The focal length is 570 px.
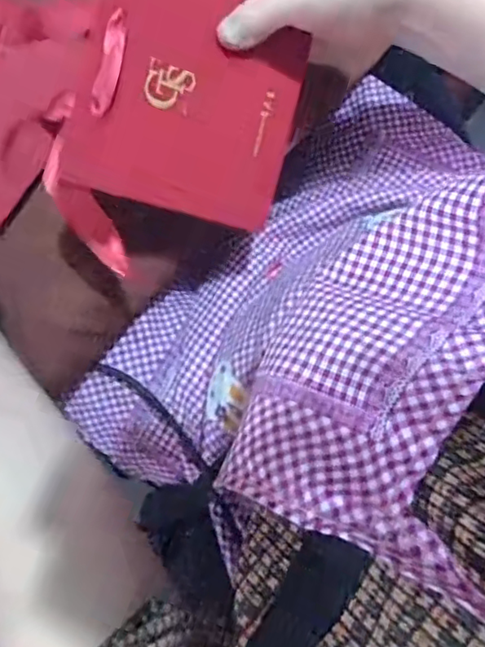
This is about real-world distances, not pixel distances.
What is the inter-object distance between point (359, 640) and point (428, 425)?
70 millimetres

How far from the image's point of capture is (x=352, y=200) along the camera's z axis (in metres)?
0.457

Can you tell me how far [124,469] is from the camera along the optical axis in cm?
47.8

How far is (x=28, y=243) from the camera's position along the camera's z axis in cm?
41.7

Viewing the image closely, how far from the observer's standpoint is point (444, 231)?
0.271m

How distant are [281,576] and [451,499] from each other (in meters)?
0.077

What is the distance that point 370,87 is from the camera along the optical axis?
46.9cm

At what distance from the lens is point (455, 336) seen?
0.241 meters

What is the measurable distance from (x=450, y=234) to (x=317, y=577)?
158 millimetres

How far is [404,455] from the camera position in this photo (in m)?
0.212

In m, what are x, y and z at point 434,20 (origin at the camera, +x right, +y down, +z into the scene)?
(0.116, -0.184, 0.323)

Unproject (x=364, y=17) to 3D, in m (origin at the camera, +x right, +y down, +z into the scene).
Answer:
(0.073, -0.183, 0.317)

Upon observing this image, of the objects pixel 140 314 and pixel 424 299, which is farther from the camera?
pixel 140 314

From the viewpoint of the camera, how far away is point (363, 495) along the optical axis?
21.0 cm

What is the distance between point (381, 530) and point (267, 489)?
0.054m

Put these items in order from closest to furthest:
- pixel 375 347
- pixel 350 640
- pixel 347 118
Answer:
pixel 350 640 < pixel 375 347 < pixel 347 118

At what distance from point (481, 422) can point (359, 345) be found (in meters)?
0.059

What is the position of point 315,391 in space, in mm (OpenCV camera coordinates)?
(32, 27, 255)

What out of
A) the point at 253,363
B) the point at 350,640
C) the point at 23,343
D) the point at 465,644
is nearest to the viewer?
the point at 465,644

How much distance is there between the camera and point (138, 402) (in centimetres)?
45.4

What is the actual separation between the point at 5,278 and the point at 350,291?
0.847 ft

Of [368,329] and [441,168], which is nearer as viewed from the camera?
[368,329]
